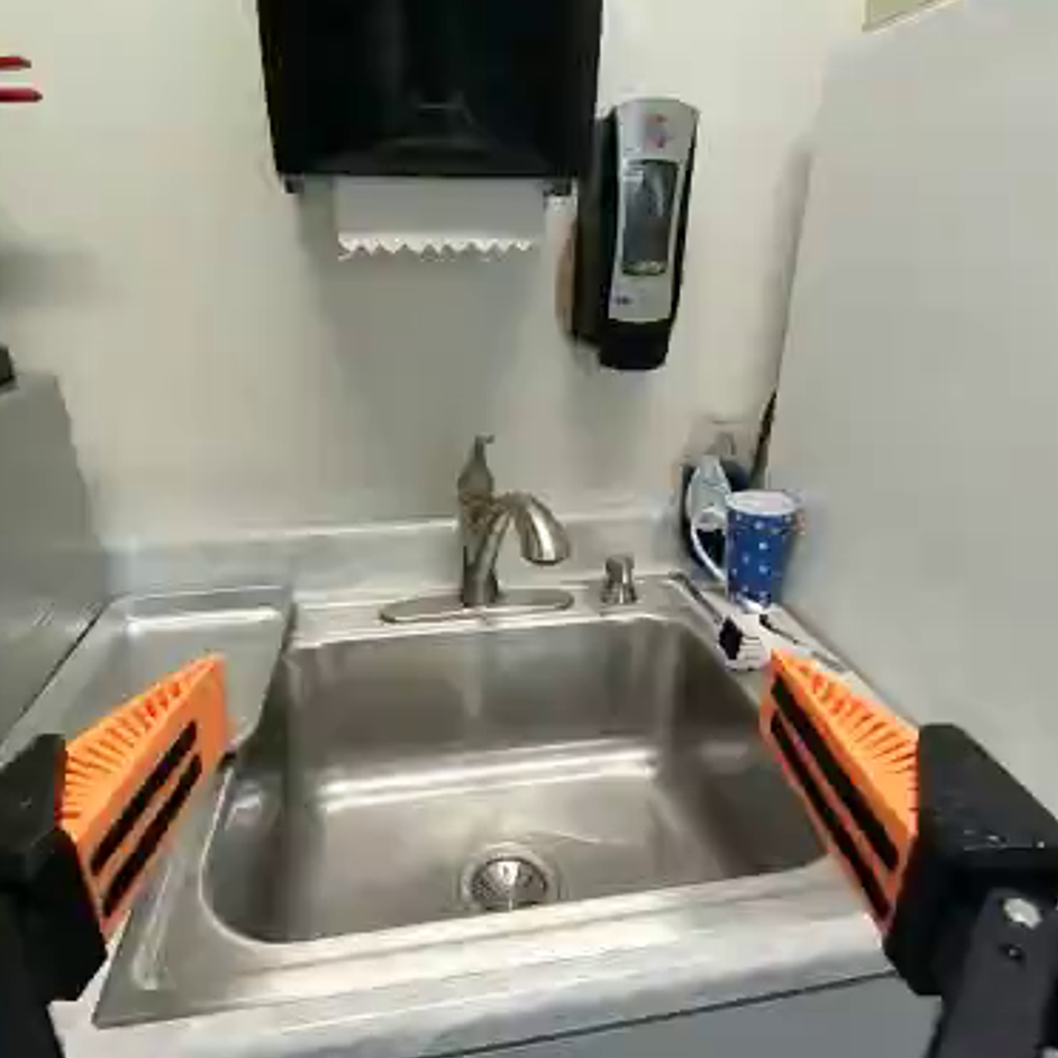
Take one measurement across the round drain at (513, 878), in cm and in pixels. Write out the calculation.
True size: about 10.1 cm
Endpoints: (465, 878), (553, 878)
Size in the image = 553 - 465 = 88 px
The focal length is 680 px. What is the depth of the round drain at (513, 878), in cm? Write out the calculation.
Distance = focal length * true size / size in the image = 680 * 10.1 / 88 = 78.0 cm
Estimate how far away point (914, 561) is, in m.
0.691
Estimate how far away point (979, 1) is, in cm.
56.4
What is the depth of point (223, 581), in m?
0.933
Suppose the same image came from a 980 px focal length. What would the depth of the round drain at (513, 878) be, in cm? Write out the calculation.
Distance = focal length * true size / size in the image = 980 * 10.1 / 88 = 112.5 cm
